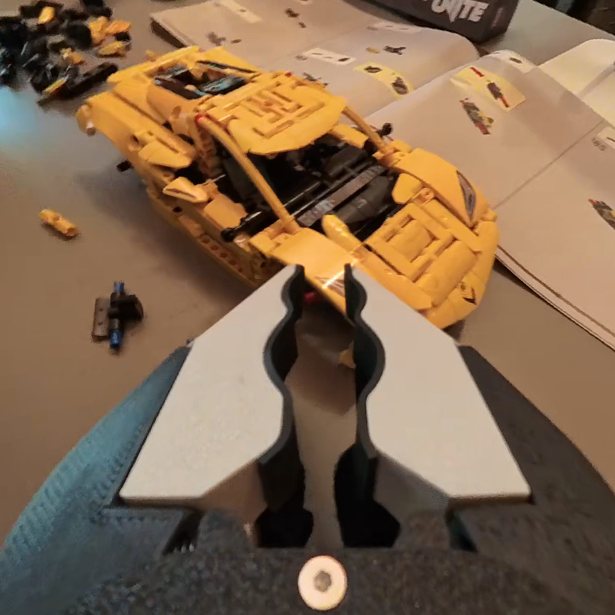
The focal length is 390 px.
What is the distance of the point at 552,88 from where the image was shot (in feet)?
1.050

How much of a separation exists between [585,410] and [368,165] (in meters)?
0.173

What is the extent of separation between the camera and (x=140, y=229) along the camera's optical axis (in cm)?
25.4

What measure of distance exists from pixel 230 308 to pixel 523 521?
0.184m

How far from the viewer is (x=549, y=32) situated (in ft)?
1.389

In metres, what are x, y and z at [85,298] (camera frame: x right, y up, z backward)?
(-0.121, 0.005, -0.225)

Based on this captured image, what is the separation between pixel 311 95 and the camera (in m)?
0.221

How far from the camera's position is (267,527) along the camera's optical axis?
162 mm

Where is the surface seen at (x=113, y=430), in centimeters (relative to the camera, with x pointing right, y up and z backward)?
(-3.6, -2.3, -7.7)

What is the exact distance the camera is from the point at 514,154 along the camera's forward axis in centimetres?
28.7

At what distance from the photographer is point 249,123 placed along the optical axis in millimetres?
203

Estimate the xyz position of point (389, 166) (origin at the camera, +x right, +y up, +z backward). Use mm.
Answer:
(49, 81, -227)

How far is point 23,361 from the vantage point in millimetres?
204

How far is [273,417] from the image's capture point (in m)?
0.077
